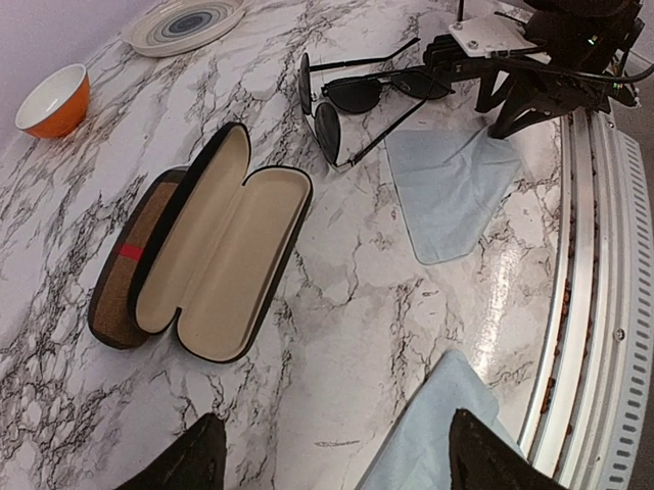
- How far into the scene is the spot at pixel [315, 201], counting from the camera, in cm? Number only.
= 28.0
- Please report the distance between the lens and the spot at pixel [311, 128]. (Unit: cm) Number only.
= 31.7
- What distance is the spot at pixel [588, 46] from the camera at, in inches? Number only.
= 7.1
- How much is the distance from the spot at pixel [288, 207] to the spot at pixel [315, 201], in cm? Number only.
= 2.4
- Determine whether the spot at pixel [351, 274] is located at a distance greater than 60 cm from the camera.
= nope
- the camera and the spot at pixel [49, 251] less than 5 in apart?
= nope
